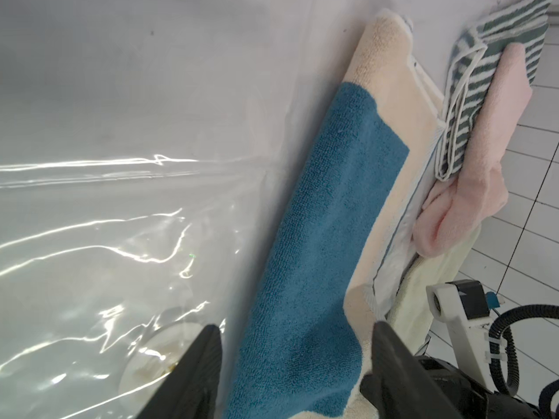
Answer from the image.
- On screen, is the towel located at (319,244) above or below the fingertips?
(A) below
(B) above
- (B) above
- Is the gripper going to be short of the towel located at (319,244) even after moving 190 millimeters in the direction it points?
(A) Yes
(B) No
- (B) No
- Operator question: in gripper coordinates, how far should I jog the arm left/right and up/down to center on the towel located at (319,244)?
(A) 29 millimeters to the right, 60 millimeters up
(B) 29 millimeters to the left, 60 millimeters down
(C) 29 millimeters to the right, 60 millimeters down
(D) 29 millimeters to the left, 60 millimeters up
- (C) 29 millimeters to the right, 60 millimeters down
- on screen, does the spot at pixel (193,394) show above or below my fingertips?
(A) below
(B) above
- (A) below
